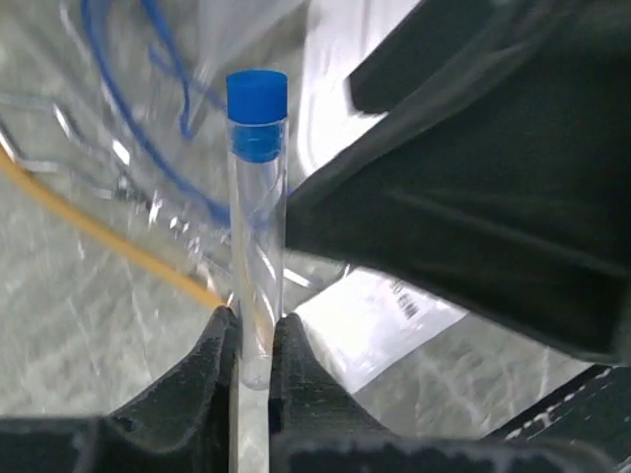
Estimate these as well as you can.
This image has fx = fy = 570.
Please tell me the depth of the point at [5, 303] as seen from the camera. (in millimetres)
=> 268 millimetres.
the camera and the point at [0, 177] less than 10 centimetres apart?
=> No.
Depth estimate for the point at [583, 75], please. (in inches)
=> 4 inches.
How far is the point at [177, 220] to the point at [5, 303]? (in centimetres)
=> 9 centimetres.
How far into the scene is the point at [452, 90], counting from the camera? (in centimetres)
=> 10 centimetres.
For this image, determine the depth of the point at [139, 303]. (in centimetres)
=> 28 centimetres.
